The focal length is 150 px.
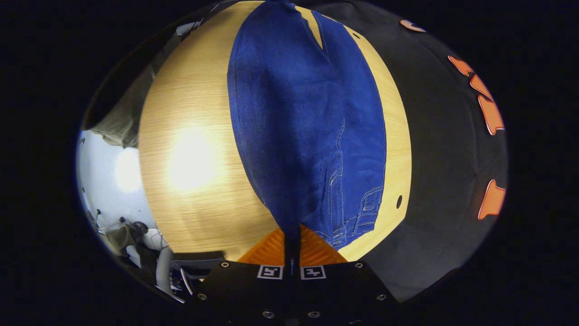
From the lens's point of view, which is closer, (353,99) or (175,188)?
(175,188)

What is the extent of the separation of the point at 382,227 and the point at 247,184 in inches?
15.74

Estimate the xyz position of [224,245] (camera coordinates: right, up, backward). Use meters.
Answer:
(-0.083, -0.112, -0.141)

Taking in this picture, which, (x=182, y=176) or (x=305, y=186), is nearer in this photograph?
(x=182, y=176)

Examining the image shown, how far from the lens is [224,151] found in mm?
139

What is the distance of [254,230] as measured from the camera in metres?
0.159

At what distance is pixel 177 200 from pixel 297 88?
205 mm

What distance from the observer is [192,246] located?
12.2 cm

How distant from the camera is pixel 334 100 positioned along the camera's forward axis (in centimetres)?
18.3

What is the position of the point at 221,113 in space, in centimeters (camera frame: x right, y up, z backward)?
(-7.4, 6.5, -13.3)

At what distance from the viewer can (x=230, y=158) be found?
0.143m

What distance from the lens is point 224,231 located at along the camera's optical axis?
14.2 centimetres

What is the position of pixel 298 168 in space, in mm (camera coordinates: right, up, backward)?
(9, -3, -167)

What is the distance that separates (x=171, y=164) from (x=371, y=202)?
12.91 inches

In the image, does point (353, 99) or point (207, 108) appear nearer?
point (207, 108)

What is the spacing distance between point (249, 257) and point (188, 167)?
0.114m

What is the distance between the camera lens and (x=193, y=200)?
0.415 feet

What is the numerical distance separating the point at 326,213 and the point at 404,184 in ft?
1.140

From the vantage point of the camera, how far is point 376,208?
0.257 m

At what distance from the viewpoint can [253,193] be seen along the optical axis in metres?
0.158

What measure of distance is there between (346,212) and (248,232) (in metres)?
0.158
